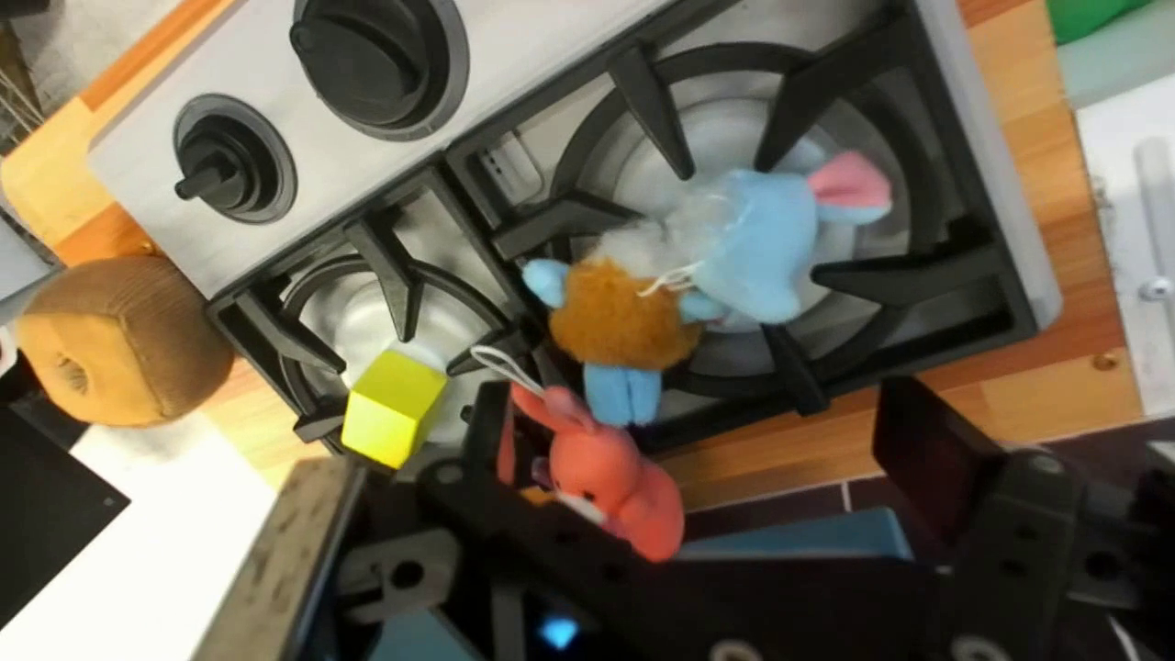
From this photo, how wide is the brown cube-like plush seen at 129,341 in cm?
Something like 7.4 cm.
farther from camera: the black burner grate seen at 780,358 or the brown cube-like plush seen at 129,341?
The farther one is the brown cube-like plush.
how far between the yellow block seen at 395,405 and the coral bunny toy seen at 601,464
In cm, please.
They're about 7.9 cm apart.
